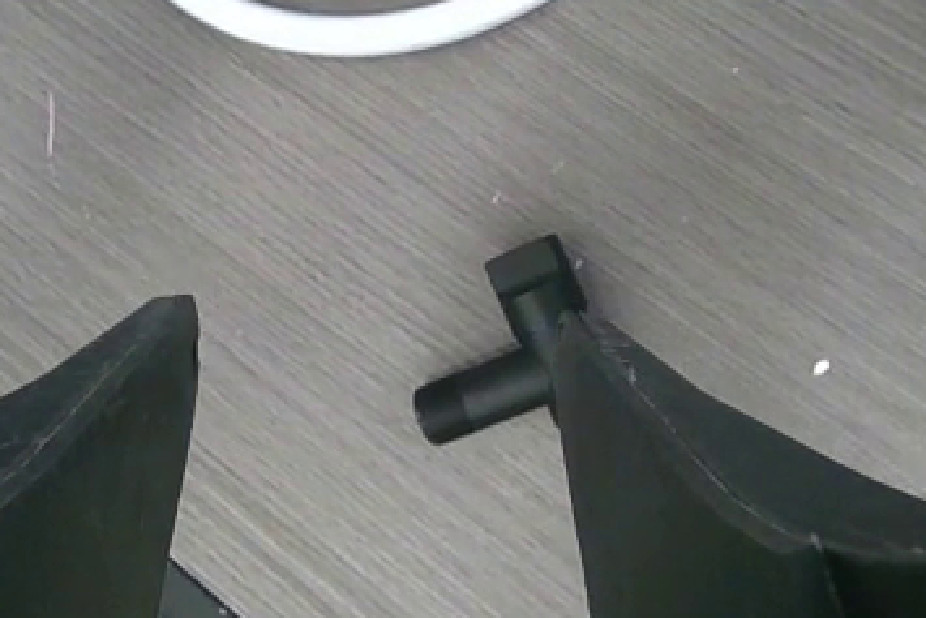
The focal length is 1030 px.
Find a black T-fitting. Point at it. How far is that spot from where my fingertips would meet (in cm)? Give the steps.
Where the fingertips would meet: pixel (370, 338), depth ≈ 14.9 cm
Black T-fitting: pixel (486, 384), depth ≈ 32.1 cm
Ahead = object depth − fingertip depth = 32.1 − 14.9 = 17.2 cm
Right of the fingertips ≈ 3.3 cm
Down from the fingertips ≈ 3.5 cm
Total distance = √(ahead² + right² + down²) = √(17.2² + 3.3² + 3.5²) = 17.9 cm
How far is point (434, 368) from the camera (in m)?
0.344
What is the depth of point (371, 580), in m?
0.349
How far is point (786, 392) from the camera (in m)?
0.316
